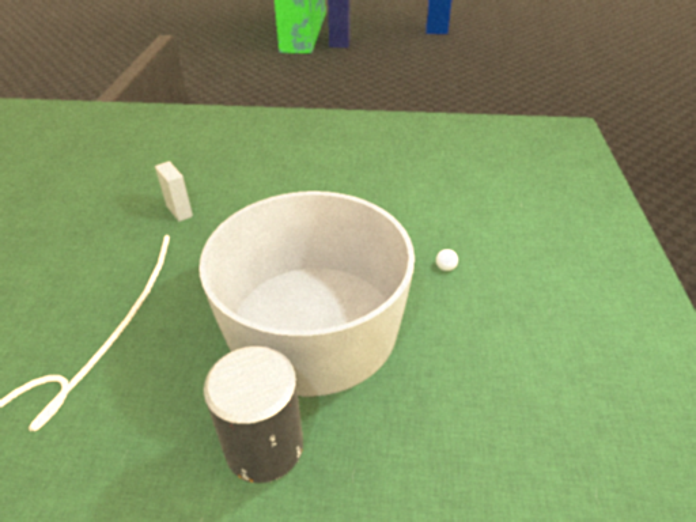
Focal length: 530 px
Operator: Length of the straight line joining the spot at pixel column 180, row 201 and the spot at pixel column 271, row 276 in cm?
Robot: 18.8 centimeters
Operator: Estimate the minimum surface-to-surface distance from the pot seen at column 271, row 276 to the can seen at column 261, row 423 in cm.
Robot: 1.4 centimeters
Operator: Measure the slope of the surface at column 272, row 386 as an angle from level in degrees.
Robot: 0 deg
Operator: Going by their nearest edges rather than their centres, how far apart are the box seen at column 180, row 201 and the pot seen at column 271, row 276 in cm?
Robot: 17.1 centimeters
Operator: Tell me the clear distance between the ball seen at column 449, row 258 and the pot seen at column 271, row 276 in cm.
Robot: 7.9 centimeters
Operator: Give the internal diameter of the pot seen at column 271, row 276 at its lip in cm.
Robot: 20.7 centimeters
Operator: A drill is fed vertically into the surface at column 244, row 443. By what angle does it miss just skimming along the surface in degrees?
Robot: 0 deg
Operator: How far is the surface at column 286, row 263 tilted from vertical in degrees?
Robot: 7 deg
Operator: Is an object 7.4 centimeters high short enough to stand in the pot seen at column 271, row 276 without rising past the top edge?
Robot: Yes
